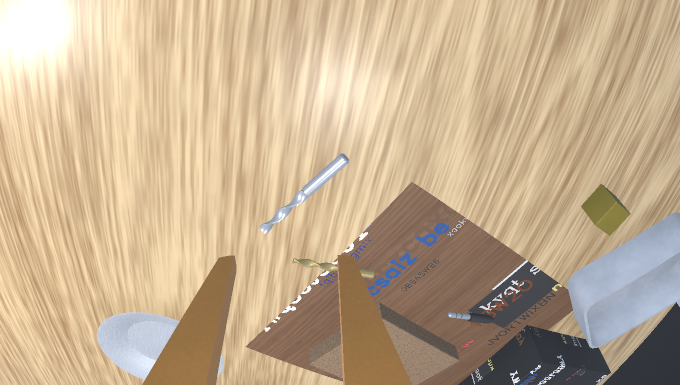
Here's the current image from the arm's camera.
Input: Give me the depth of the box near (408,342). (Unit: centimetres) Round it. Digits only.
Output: 48
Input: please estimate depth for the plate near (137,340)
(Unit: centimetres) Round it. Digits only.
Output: 49
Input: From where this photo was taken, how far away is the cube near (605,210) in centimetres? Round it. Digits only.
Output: 38
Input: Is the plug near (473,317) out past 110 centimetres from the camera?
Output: No
